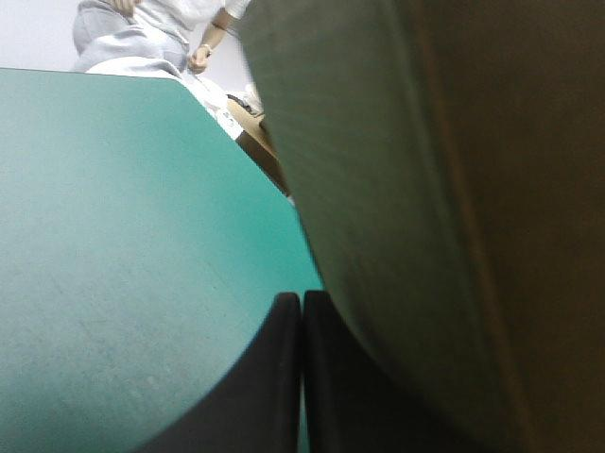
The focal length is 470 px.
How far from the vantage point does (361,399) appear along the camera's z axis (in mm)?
71

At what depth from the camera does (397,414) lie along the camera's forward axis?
0.219 feet

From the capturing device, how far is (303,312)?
104 mm

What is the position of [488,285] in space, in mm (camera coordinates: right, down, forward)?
(24, 10, 59)

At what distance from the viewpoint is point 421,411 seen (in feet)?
0.22

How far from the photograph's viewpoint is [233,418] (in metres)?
0.07

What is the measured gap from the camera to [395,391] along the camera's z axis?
0.07 metres

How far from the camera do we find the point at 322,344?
0.292 feet

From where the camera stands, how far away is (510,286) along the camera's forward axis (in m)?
0.06

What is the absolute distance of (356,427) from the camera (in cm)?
6.3
